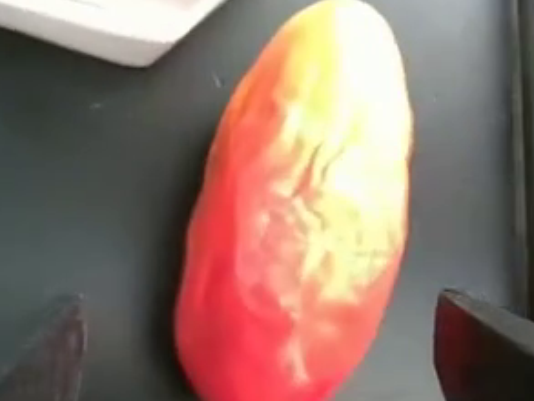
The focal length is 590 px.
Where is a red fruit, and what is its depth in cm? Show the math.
Pixel: (297, 219)
Edges: (202, 189), (406, 239)
Size in pixels = sqrt((406 - 202)^2 + (239 - 189)^2) = 210 px
True size: about 5.3 cm
Distance from the camera = focal length * true size / size in pixels = 590 * 5.3 / 210 = 14.9 cm
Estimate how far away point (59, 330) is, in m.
0.090
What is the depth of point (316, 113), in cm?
14.8
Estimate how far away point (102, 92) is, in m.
0.197
